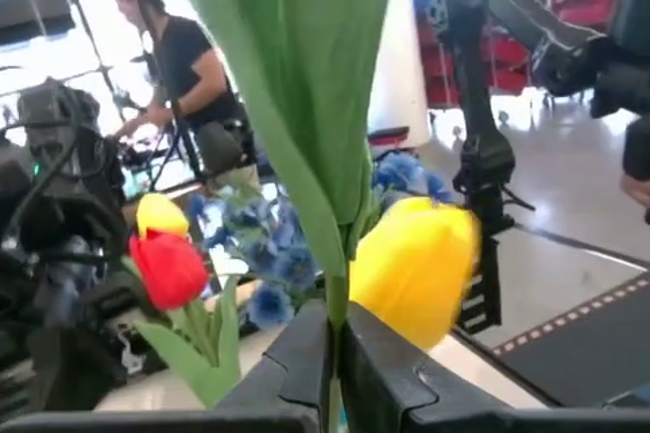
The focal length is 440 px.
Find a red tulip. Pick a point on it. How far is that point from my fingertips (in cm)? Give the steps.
Where the fingertips would meet: at (333, 323), depth ≈ 11.0 cm
Red tulip: at (167, 258), depth ≈ 22.2 cm
Ahead = object depth - fingertip depth = 22.2 - 11.0 = 11.2 cm
Right of the fingertips ≈ -7.4 cm
Down from the fingertips ≈ -1.3 cm
Straight-line distance = √(ahead² + right² + down²) = √(11.2² + (-7.4)² + (-1.3)²) = 13.5 cm
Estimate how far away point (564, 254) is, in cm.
213.2
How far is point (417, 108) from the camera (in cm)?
427.4
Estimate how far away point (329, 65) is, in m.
0.078
